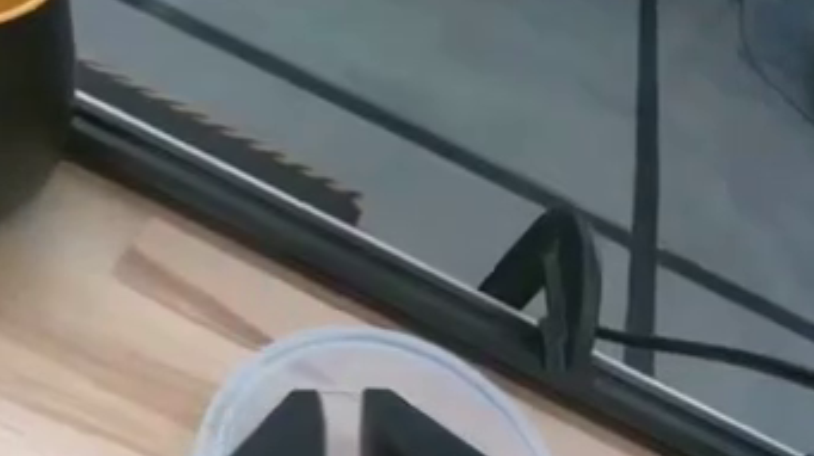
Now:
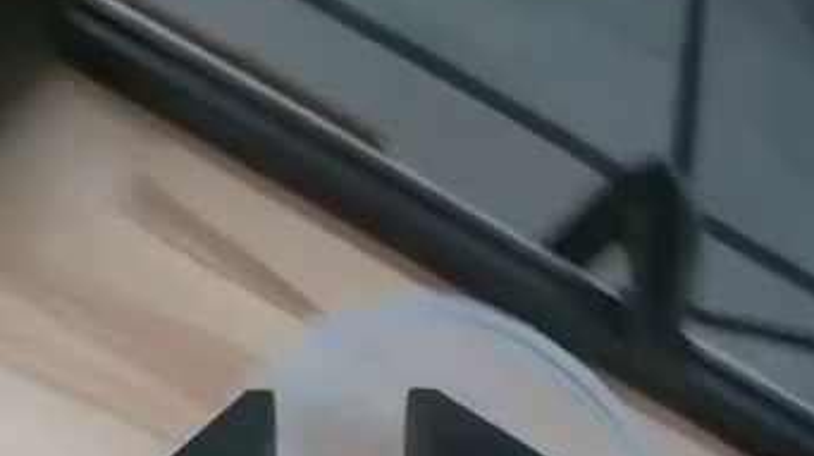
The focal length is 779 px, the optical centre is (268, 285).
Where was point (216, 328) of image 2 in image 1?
[198, 368]
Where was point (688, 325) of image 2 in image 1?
[598, 345]
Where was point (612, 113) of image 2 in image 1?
[575, 163]
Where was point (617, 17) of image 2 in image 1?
[573, 73]
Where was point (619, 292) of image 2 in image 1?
[539, 321]
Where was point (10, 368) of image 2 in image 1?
[31, 408]
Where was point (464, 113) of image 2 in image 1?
[433, 171]
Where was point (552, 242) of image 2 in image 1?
[484, 283]
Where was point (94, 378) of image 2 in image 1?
[99, 413]
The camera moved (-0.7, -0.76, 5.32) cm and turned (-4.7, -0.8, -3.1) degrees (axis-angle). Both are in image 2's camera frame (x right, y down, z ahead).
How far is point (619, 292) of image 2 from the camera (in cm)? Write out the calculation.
Same point in image 1: (539, 321)
Lens distortion: small
Without the rotation = (539, 321) rotated by (4.7, 0.8, 3.1) degrees = (550, 272)
Parallax in x = 550 - 619 = -69 px
Pixels from centre = 550 - 268 = 282 px
Depth = (focal length * move right - pixels from centre * move ahead) / parallax = (779 * (-0.7) - 282 * 5.32) / (-69) = (-545.3 - 1500.24) / (-69) = -2045.54 / (-69) = 29.6 cm
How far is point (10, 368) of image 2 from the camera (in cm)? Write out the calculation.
Same point in image 1: (31, 408)
Lens distortion: small
Without the rotation = (31, 408) rotated by (4.7, 0.8, 3.1) degrees = (40, 330)
Parallax in y = 330 - 368 = -38 px
Pixels from centre = 330 - 285 = 45 px
Depth = (focal length * move down - pixels from centre * move ahead) / parallax = (779 * (-0.76) - 45 * 5.32) / (-38) = (-592.04 - 239.4) / (-38) = -831.44 / (-38) = 21.9 cm
